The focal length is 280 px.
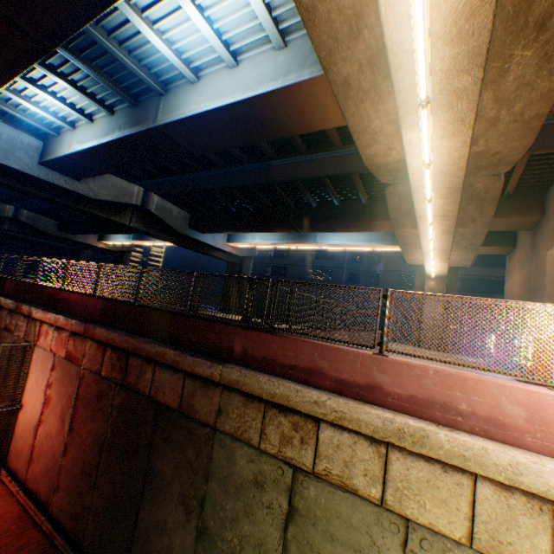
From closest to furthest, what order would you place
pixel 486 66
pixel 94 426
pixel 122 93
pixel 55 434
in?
pixel 486 66 < pixel 94 426 < pixel 55 434 < pixel 122 93

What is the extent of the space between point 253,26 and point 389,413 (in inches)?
398

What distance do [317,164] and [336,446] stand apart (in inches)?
569

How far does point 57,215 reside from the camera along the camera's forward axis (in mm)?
36969

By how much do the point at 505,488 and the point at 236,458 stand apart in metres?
4.65

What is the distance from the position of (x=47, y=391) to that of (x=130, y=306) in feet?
17.0

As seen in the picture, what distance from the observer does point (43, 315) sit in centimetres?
1099

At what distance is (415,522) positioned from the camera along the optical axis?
14.0 feet

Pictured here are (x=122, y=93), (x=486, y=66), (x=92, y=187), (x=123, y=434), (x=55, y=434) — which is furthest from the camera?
(x=92, y=187)

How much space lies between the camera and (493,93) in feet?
19.7

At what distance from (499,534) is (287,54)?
36.1 feet

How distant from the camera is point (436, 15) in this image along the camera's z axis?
4.15 m

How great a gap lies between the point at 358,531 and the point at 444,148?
8491 mm

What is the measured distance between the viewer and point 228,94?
8867 millimetres

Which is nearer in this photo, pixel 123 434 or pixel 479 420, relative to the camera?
pixel 479 420

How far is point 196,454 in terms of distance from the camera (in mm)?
6508

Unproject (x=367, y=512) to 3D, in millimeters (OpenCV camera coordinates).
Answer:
(1509, 3935, 4621)

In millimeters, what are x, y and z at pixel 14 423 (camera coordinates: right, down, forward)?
(-10322, 5764, 10883)

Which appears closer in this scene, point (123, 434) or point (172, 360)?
point (172, 360)

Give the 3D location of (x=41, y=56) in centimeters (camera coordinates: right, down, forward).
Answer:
(-683, -638, 802)

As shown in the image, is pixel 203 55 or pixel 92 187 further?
pixel 92 187

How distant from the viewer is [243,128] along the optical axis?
9.91 m

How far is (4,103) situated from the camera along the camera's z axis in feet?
43.1
